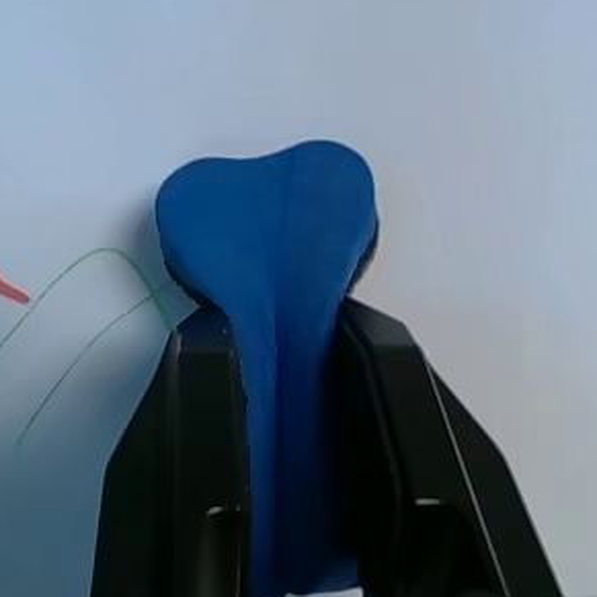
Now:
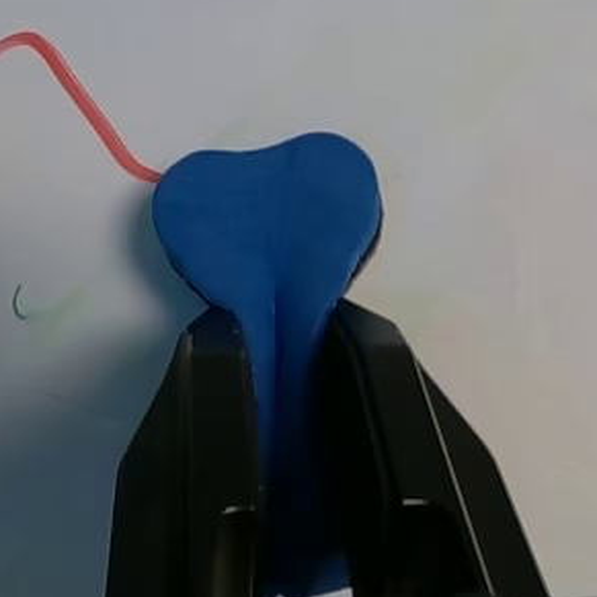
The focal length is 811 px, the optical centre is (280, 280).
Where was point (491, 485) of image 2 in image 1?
on the gripper
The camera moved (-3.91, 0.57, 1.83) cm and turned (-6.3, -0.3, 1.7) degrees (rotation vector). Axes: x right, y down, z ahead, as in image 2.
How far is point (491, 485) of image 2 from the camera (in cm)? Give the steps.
In image 1: it moves with the camera, so can't triangulate
Depth ≈ 9.3 cm
